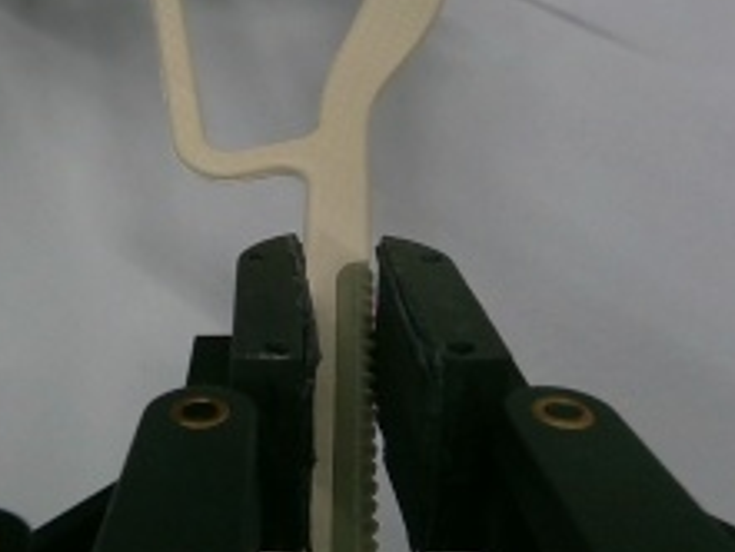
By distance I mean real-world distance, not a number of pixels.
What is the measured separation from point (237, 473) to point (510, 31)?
6.82 inches

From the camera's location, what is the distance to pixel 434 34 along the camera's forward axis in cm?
20.1

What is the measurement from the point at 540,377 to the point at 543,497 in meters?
0.103

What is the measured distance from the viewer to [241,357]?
7.5cm

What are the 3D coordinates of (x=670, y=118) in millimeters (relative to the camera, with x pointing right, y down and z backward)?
(77, -41, -195)

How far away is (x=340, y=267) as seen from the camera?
103 mm

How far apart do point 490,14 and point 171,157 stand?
98mm

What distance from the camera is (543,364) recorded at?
0.165m

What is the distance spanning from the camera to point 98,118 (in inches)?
7.22

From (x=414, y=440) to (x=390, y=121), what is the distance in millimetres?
123

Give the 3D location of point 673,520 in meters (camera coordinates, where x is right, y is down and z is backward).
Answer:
(0.023, 0.019, -0.059)

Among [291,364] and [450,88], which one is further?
[450,88]

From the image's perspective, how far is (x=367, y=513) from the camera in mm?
86

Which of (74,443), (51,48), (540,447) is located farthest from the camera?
(51,48)

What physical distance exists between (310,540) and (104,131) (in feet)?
0.449

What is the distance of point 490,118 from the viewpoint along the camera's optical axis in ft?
0.627

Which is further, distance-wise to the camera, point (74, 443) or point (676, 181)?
point (676, 181)

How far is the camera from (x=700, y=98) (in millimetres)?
198

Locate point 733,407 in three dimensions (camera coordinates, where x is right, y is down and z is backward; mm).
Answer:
(77, 28, -164)

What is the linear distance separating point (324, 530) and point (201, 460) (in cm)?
2.7

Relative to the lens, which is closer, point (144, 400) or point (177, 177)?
point (144, 400)

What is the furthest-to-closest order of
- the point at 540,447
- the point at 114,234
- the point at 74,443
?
1. the point at 114,234
2. the point at 74,443
3. the point at 540,447

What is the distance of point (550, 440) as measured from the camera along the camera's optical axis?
0.068 meters
